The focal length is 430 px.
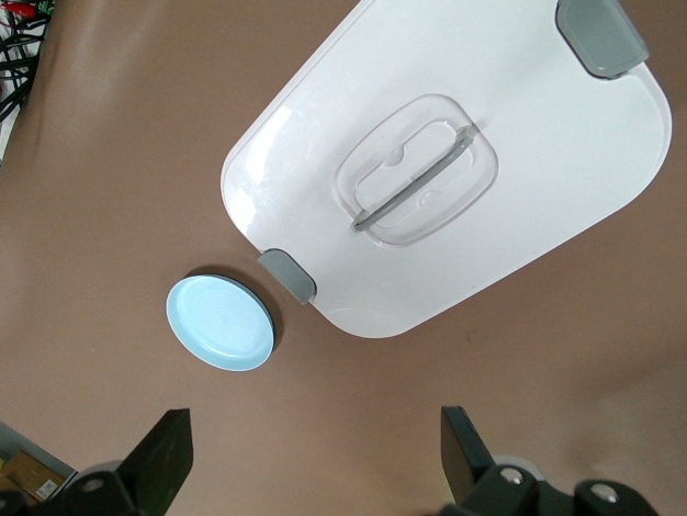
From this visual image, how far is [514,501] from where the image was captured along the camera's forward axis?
0.309 feet

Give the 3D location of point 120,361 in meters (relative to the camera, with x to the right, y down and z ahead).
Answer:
(-0.415, 0.193, 0.782)

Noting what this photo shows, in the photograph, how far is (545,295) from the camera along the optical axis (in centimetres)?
47.8

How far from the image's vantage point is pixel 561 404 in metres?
0.59

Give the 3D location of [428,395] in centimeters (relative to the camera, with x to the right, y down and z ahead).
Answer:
(12.4, 20.2, 62.0)

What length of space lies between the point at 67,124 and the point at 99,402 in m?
0.58

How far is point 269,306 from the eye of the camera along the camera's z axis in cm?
58.8

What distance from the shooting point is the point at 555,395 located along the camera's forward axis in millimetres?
583

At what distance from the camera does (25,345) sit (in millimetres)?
837

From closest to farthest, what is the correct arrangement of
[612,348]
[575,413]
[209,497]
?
1. [612,348]
2. [575,413]
3. [209,497]

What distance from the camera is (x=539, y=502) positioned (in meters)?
0.10

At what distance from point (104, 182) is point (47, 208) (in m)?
0.13

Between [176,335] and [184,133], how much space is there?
320mm

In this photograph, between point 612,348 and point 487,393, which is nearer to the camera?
point 612,348

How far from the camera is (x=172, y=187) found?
562 mm

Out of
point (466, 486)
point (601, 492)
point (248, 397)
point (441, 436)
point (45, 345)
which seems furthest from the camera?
point (45, 345)

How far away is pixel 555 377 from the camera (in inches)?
22.21

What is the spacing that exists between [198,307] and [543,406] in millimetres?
524

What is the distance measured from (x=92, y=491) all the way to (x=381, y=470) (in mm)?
722

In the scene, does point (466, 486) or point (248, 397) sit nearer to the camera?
point (466, 486)

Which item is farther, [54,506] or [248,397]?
[248,397]

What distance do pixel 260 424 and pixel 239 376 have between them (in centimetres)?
11.7

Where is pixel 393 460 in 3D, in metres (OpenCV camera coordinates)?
(0.084, 0.344, 0.714)
